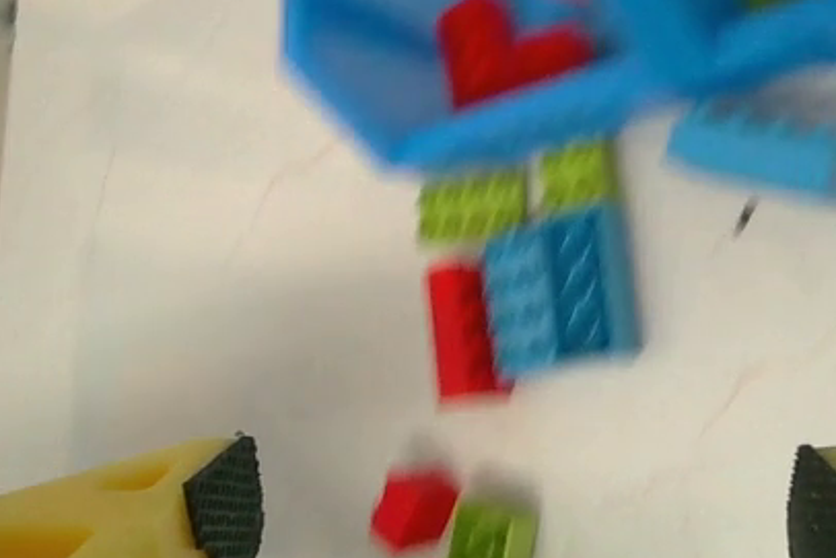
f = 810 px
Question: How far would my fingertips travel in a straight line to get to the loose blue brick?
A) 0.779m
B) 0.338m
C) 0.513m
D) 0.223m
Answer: D

